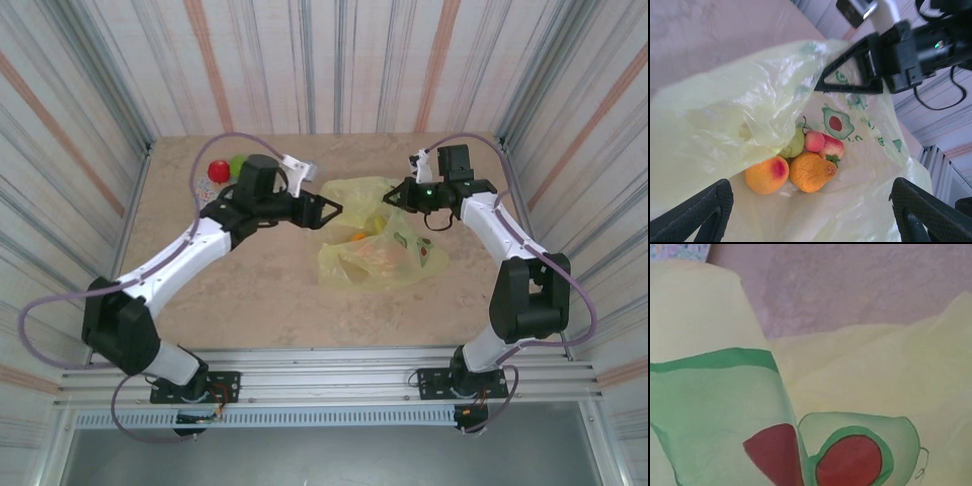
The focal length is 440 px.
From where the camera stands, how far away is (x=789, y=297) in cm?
34.4

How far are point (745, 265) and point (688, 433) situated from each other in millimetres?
316

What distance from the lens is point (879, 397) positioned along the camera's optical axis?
257mm

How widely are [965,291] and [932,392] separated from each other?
6.2 centimetres

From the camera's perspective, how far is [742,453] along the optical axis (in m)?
0.08

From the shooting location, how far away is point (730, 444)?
0.273 feet

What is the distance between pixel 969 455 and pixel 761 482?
0.562ft

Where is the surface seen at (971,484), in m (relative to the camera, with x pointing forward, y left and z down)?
(0.223, -0.078, 0.059)

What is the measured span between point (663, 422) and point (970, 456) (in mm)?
180

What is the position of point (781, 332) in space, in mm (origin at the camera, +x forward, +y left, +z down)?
(344, 24, -25)

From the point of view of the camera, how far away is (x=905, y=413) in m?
0.24

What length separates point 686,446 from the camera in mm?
82

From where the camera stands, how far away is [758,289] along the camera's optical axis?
36.7 centimetres

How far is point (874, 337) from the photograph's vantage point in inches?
11.18

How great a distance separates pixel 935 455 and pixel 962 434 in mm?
17

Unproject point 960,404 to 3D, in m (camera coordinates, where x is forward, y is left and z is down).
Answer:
(0.233, -0.075, 0.021)

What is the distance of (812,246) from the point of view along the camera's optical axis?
1.108 ft
